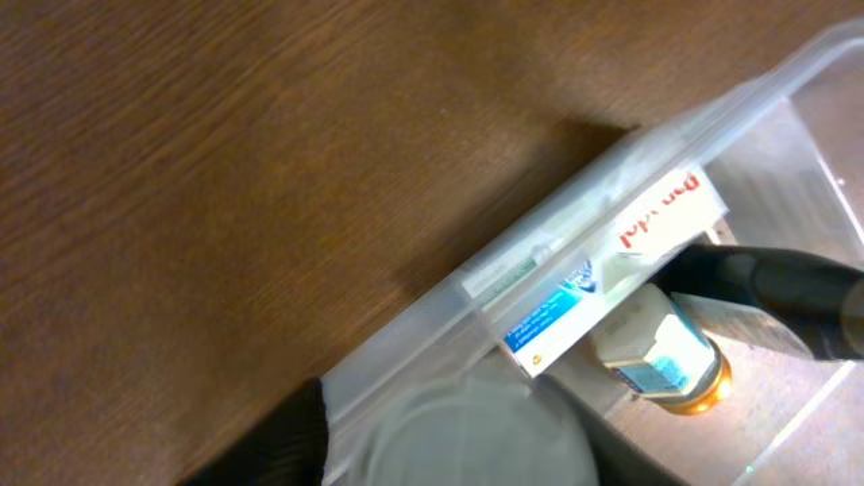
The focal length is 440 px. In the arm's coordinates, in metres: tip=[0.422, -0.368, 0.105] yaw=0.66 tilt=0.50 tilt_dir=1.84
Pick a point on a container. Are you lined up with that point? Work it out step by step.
Container: pixel (772, 139)
Going straight down, the gripper lands at: (383, 316)
Gap right in the picture ≈ 0.151 m
Gap up in the picture ≈ 0.077 m
Picture right, in the arm's axes = (cos(yaw), sin(yaw)) = (cos(0.66), sin(0.66)) = (0.790, 0.613)
Picture up, in the arm's axes = (-sin(yaw), cos(yaw)) = (-0.613, 0.790)
Move = gap right · picture right + gap up · picture up = 0.151 · (0.790, 0.613) + 0.077 · (-0.613, 0.790) = (0.072, 0.153) m
Goal = tip + move = (0.422, -0.368) + (0.072, 0.153) = (0.494, -0.215) m
Length of the move = √(0.072² + 0.153²) = 0.169 m
Lined up (within 0.02 m)? 0.169 ≥ 0.02, so no
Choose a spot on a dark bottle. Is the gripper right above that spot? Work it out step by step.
Dark bottle: pixel (775, 297)
Going straight down, the gripper lands at: (383, 316)
Gap right in the picture ≈ 0.147 m
Gap up in the picture ≈ 0.014 m
Picture right, in the arm's axes = (cos(yaw), sin(yaw)) = (cos(0.66), sin(0.66)) = (0.790, 0.613)
Picture up, in the arm's axes = (-sin(yaw), cos(yaw)) = (-0.613, 0.790)
Move = gap right · picture right + gap up · picture up = 0.147 · (0.790, 0.613) + 0.014 · (-0.613, 0.790) = (0.108, 0.101) m
Goal = tip + move = (0.422, -0.368) + (0.108, 0.101) = (0.530, -0.267) m
Length of the move = √(0.108² + 0.101²) = 0.148 m
Lined up (within 0.02 m)? 0.148 ≥ 0.02, so no
